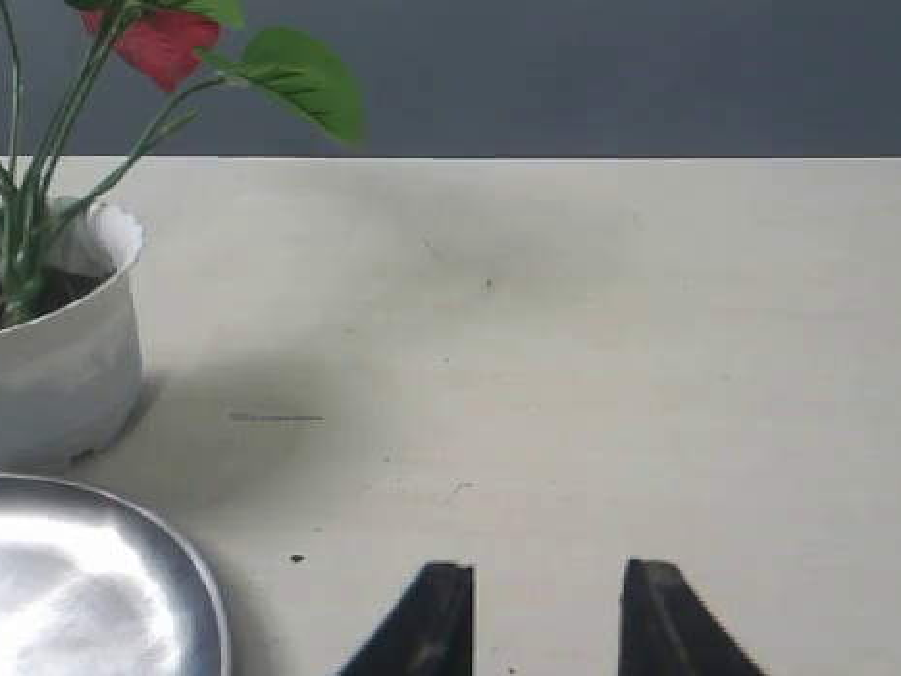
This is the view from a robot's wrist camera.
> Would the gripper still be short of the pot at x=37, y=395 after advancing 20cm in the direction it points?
Yes
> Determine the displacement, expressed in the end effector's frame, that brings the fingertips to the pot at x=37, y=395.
20.1cm to the left; 6.8cm down; 25.4cm forward
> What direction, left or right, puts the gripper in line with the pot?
Left
